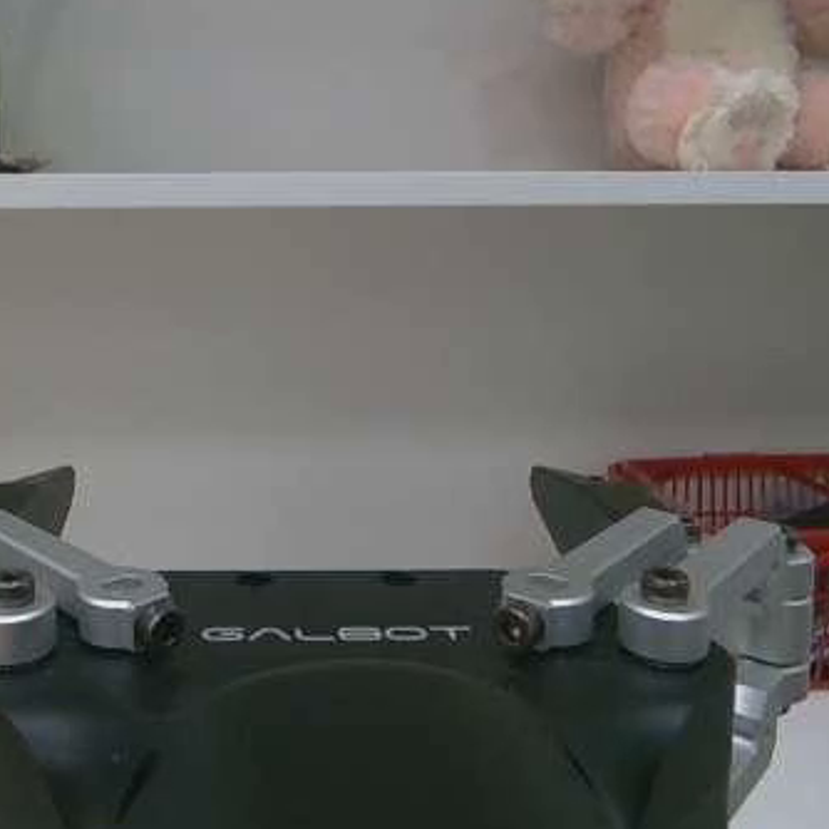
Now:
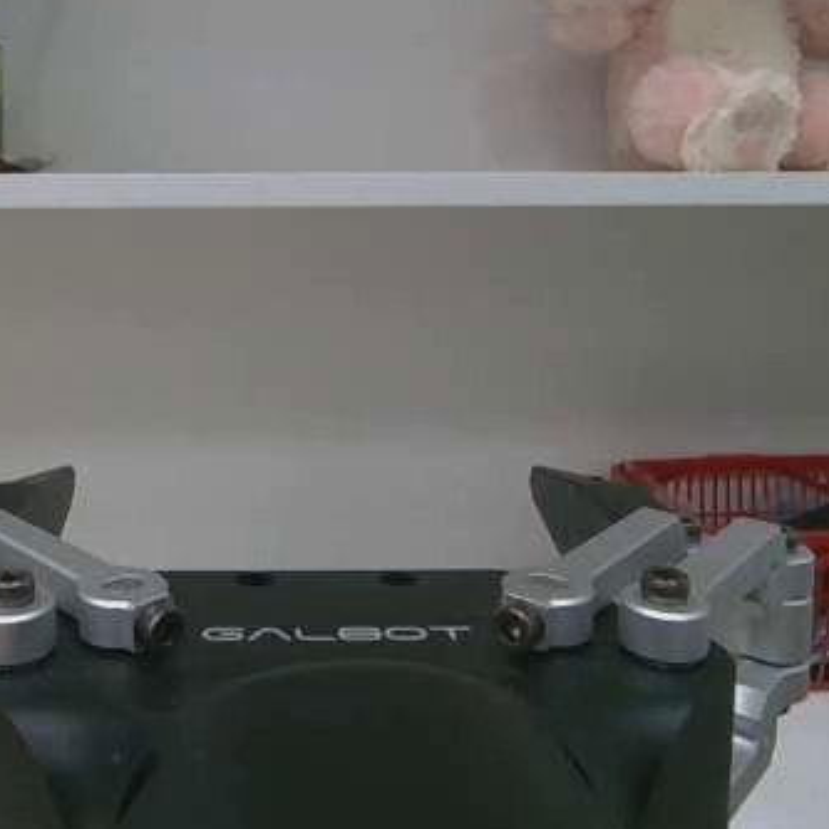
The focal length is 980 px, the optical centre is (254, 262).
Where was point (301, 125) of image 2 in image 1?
[298, 125]
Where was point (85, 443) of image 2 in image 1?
[83, 441]
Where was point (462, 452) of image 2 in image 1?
[460, 452]
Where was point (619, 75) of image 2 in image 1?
[615, 75]
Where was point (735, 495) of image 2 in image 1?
[733, 493]
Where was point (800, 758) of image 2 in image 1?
[799, 758]
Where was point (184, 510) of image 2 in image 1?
[182, 510]
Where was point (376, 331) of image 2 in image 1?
[373, 331]
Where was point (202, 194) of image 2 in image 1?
[198, 194]
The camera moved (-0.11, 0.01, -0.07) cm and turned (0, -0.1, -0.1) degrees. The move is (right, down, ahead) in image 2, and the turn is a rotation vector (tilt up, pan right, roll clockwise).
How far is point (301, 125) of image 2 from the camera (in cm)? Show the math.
Match in image 1: (298, 125)
Lens distortion: small
Corrected for the turn = (298, 125) rotated by (0, 0.1, 0.1) degrees = (300, 125)
Disparity in x = 300 - 301 = -1 px, too small to triangulate
Estimated depth ≈ 76.8 cm
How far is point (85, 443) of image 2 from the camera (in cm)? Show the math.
Match in image 1: (83, 441)
Lens distortion: small
Corrected for the turn = (83, 441) rotated by (0, 0.1, 0.1) degrees = (84, 441)
Disparity in y = 441 - 443 = -2 px, too small to triangulate
Estimated depth ≈ 77.5 cm
